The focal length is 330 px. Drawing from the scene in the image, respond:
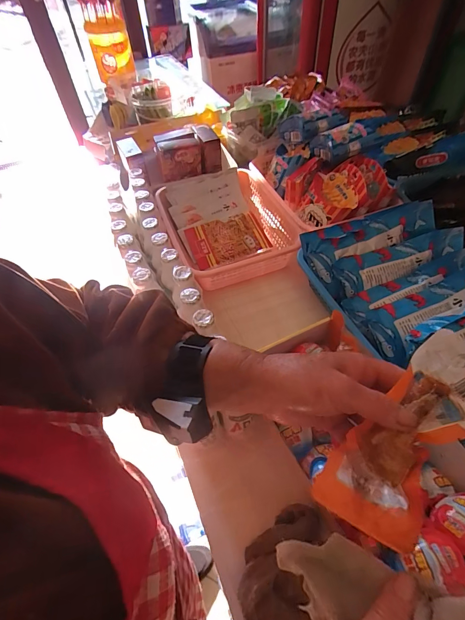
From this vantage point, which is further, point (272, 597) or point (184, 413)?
point (272, 597)

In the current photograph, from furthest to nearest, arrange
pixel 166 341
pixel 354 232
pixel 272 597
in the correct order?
pixel 354 232 → pixel 272 597 → pixel 166 341

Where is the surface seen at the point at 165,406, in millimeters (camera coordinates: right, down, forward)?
(-58, 83, 287)

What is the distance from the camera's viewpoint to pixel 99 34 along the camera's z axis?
1166 mm

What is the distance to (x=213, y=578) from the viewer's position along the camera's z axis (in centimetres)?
101.1

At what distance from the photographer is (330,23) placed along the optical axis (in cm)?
150.6

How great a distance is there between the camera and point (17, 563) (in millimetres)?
162

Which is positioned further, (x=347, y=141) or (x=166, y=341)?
(x=347, y=141)

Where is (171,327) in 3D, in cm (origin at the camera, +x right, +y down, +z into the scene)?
(-5.9, 1.7, 32.3)

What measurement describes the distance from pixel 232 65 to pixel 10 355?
2672 mm

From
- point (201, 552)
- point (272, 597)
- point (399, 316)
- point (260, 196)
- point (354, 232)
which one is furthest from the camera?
point (201, 552)

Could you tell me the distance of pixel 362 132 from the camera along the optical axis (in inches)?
27.92

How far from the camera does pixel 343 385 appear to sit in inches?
10.13

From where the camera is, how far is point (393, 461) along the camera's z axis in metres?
0.253

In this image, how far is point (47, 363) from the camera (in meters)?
0.239

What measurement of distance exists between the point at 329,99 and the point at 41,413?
1153 millimetres

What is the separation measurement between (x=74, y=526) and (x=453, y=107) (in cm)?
181.8

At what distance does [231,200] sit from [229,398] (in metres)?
0.616

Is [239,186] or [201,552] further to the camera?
[201,552]

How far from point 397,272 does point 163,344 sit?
0.449 metres

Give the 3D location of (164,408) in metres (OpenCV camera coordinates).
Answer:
(-0.058, 0.085, 0.285)

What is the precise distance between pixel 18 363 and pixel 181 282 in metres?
0.311

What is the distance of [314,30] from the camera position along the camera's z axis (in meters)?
1.472
